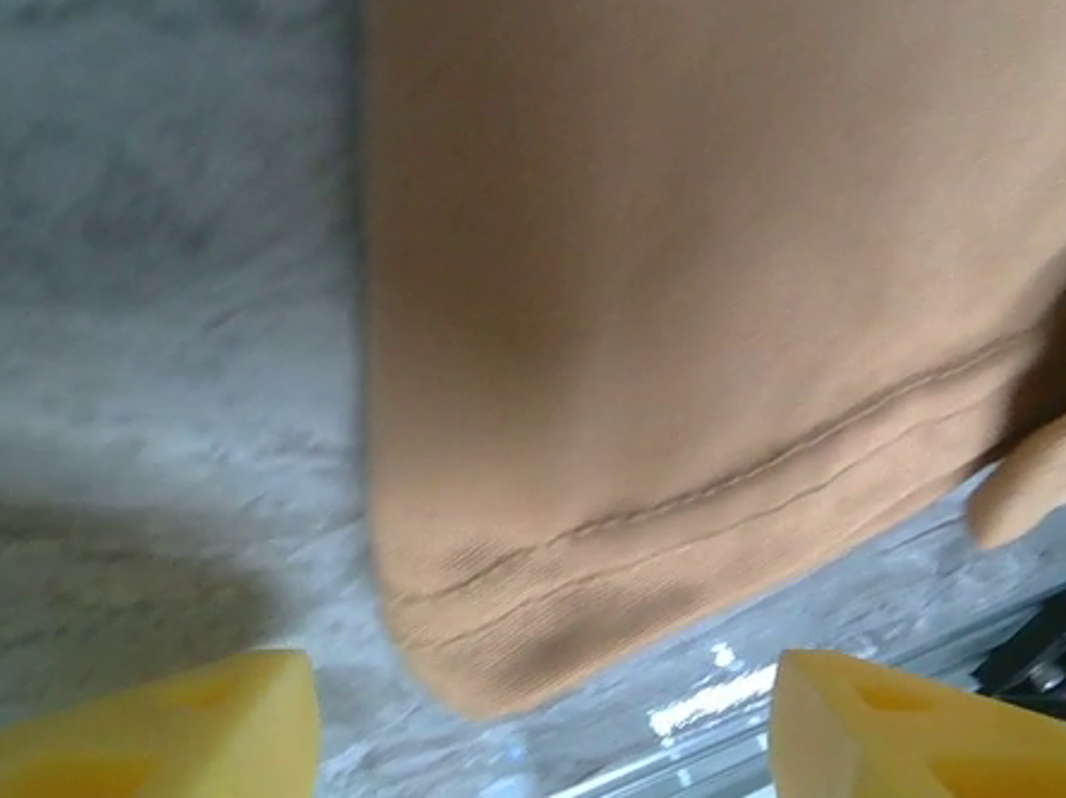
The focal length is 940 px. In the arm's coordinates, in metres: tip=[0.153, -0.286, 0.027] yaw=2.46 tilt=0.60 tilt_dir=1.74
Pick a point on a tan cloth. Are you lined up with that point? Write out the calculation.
Tan cloth: at (830, 113)
Going straight down, the gripper lands at: (483, 590)
Gap right in the image ≈ 0.033 m
Gap up in the image ≈ 0.050 m
Image right, in the arm's axes = (cos(yaw), sin(yaw)) = (cos(2.46), sin(2.46)) = (-0.777, 0.630)
Image up, in the arm's axes = (-sin(yaw), cos(yaw)) = (-0.630, -0.777)
Move = gap right × image right + gap up × image up = 0.033 × (-0.777, 0.630) + 0.050 × (-0.630, -0.777) = (-0.057, -0.018) m
New position = tip + move = (0.153, -0.286) + (-0.057, -0.018) = (0.096, -0.304) m
Length of the move = √((-0.057)² + (-0.018)²) = 0.060 m
Lined up (within 0.02 m)? 0.060 ≥ 0.02, so no
